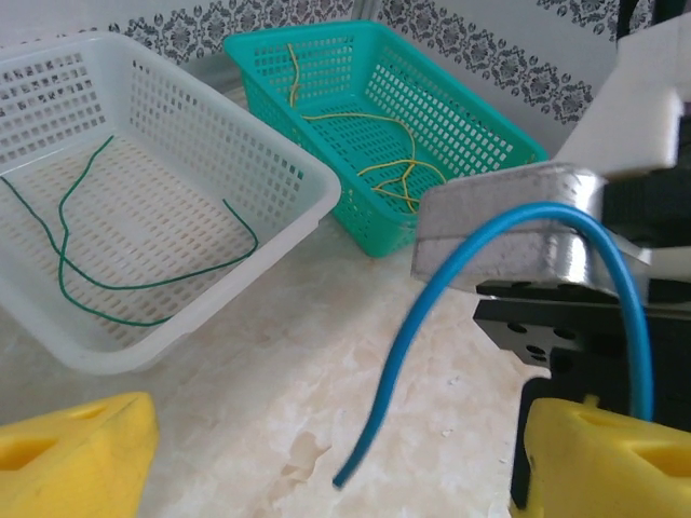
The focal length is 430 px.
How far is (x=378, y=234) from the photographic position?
0.43 metres

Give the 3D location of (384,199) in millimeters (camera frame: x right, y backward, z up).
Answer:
(59, -540, 80)

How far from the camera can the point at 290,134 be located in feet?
1.52

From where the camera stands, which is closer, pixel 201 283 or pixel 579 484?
pixel 579 484

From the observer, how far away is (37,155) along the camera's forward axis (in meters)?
0.46

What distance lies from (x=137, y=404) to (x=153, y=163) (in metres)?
0.47

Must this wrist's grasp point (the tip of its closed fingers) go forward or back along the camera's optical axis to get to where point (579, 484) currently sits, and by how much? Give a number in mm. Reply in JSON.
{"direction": "back", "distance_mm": 21}

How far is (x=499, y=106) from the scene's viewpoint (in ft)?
2.47

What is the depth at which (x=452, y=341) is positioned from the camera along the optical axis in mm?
437

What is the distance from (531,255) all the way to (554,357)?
0.07 metres

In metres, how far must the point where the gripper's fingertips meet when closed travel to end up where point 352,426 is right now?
0.29

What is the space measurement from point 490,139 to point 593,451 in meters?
0.53

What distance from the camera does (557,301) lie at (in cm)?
13.7

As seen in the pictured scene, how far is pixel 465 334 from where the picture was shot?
446 millimetres

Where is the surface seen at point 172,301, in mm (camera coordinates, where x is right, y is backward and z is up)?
(-153, -392, -36)

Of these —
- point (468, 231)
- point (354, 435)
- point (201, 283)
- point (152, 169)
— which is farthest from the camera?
point (152, 169)

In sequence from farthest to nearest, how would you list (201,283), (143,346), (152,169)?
(152,169), (201,283), (143,346)

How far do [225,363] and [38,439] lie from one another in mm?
311

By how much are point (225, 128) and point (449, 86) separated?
0.31 m

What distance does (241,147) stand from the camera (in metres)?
0.43

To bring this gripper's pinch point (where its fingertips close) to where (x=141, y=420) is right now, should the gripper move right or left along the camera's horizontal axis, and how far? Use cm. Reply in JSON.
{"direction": "left", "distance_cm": 4.1}

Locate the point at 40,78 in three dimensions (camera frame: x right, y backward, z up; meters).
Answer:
(-0.306, -0.432, 0.190)

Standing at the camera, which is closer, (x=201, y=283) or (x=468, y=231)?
(x=468, y=231)

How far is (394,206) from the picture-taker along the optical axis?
53.6cm

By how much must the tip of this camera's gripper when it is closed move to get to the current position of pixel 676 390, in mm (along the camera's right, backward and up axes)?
(81, -8, 3)

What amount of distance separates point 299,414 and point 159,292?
17.1 cm

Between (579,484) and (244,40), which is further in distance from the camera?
(244,40)
